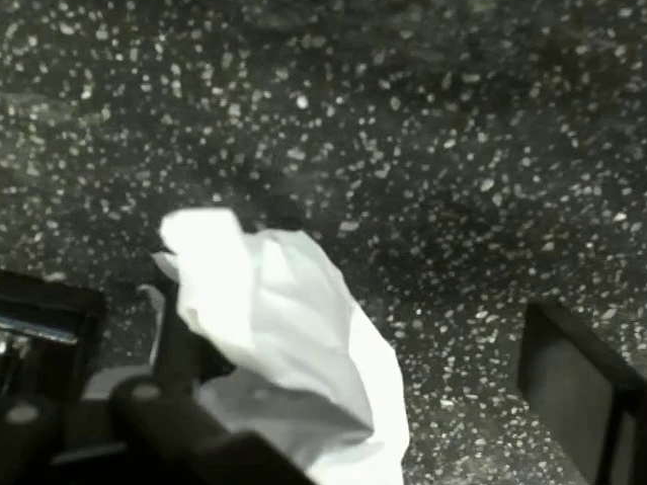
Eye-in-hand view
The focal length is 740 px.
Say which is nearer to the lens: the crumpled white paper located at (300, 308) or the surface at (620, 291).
The crumpled white paper located at (300, 308) is closest.

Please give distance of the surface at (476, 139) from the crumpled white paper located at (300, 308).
My estimate is 0.054 m.

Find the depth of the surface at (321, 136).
Around 0.167 m.

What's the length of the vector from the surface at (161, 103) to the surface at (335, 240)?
Estimated: 0.055 m.

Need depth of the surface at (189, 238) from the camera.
0.169 m from the camera.

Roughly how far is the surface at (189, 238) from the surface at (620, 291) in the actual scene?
Somewhere around 0.108 m.

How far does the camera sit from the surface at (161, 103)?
Maybe 0.161 m.

